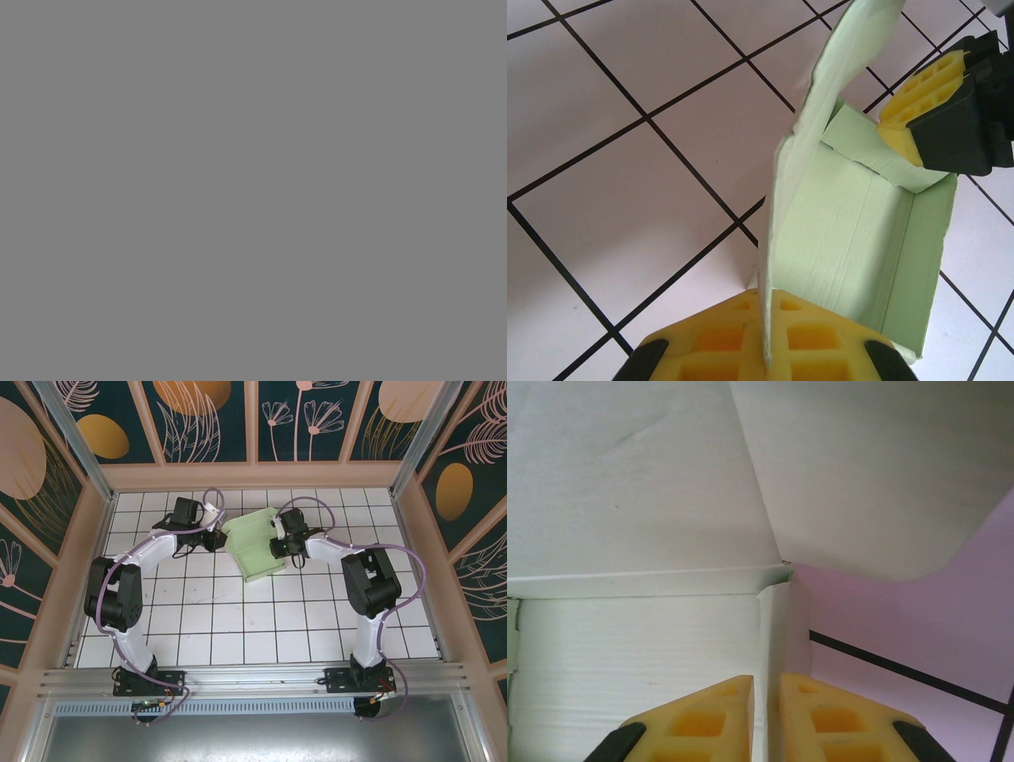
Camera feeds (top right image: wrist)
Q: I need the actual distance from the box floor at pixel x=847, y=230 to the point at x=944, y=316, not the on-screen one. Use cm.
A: 10.1 centimeters
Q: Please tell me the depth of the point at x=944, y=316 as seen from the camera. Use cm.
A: 24.0 centimeters
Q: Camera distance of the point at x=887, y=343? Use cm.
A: 6.3 centimeters
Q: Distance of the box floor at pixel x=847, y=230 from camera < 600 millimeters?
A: Yes
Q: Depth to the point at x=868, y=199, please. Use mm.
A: 250 millimeters
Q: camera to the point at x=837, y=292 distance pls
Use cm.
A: 22.1 centimeters
